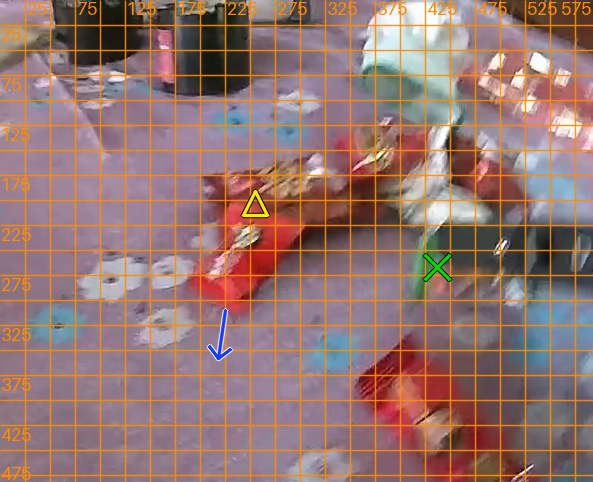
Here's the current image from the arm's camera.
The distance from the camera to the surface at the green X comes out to 21.0 centimetres.
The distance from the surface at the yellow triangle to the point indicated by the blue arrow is 7.1 centimetres.
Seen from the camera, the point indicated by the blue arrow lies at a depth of 18.3 centimetres.
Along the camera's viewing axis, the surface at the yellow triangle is 22.5 centimetres out.
